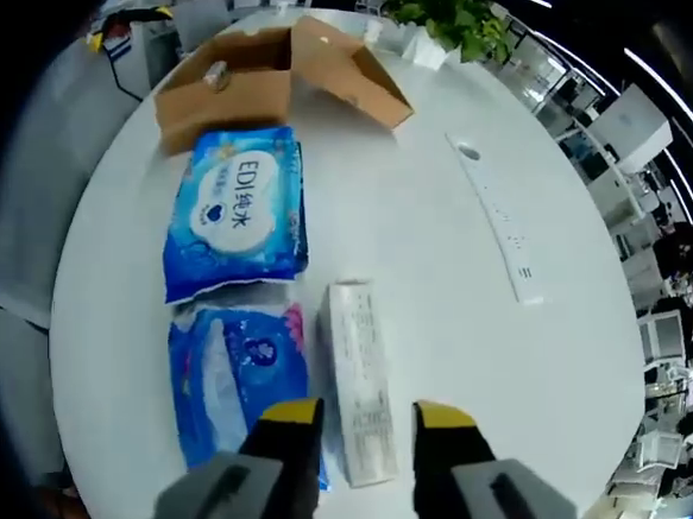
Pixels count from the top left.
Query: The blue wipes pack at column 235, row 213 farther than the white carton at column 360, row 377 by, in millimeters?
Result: 61 millimetres
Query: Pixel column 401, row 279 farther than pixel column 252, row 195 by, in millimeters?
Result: 30 millimetres
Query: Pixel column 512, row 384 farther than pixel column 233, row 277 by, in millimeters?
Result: 38 millimetres
